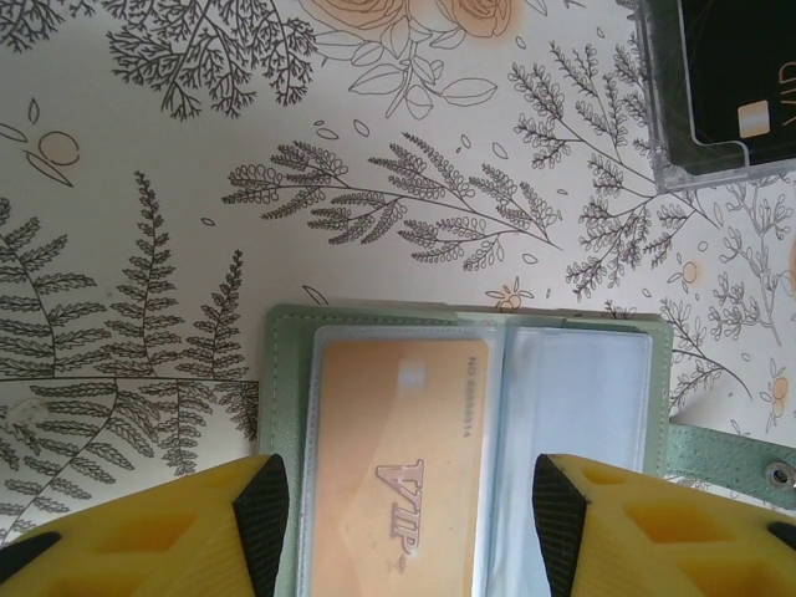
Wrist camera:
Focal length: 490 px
1. Straight-line distance, gripper fingertips to the card holder at <284, 373> in centimetres?
Distance is 4.9cm.
2. Straight-line distance, gripper fingertips to the tan VIP card at <398, 460> in centimetres?
Distance is 5.0cm.
3. Straight-line distance, gripper fingertips to the dark card at <728, 75> in centimetres?
Distance is 18.0cm.
